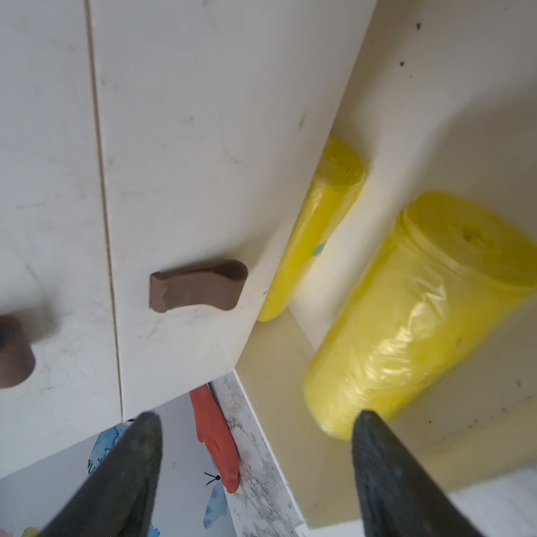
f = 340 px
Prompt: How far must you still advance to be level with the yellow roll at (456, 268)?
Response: about 3.9 centimeters

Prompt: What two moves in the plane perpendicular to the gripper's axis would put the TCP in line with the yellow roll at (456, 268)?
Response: right by 7.2 centimeters and up by 2.7 centimeters

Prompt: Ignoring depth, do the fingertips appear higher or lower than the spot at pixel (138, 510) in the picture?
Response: higher

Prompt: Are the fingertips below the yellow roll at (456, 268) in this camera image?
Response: yes

